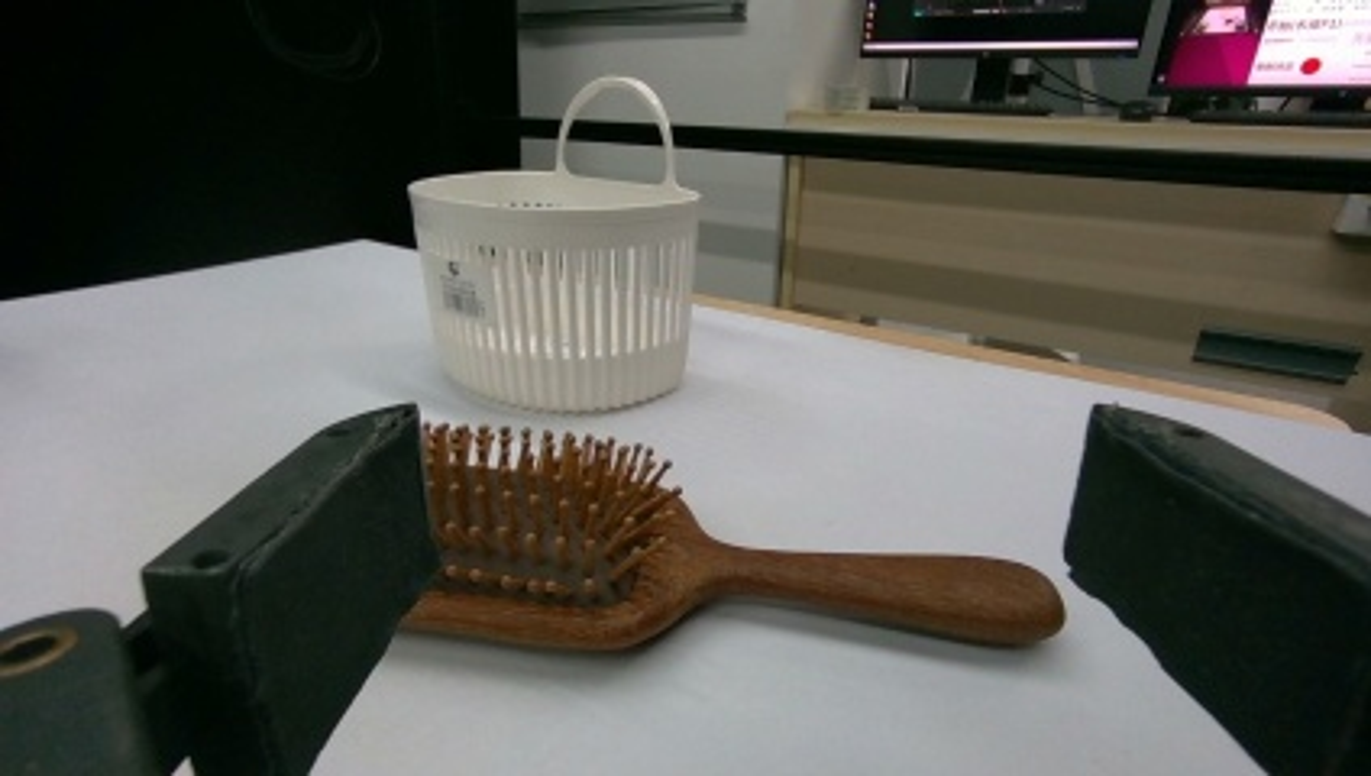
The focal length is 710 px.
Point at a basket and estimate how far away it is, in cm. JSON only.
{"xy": [557, 250], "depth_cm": 31.3}
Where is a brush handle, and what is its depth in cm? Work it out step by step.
Location: (958, 596)
Opposite edges: (714, 573), (1061, 608)
Size in the image = √((1061 − 714)² + (608 − 573)²) = 349 px
Real size ≈ 10.0 cm
Depth = focal length × real size / size in the image = 710 × 10.0 / 349 = 20.3 cm
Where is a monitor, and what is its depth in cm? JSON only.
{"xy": [1243, 46], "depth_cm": 132.5}
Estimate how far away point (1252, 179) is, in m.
0.888
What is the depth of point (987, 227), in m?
1.364
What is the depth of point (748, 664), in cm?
19.9
